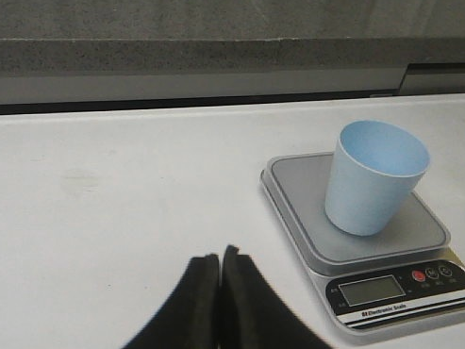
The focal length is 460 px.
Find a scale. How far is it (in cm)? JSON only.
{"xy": [385, 280], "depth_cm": 40.0}
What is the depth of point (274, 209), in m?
0.463
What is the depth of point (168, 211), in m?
0.465
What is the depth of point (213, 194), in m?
0.491
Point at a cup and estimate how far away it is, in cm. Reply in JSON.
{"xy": [379, 161], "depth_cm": 42.1}
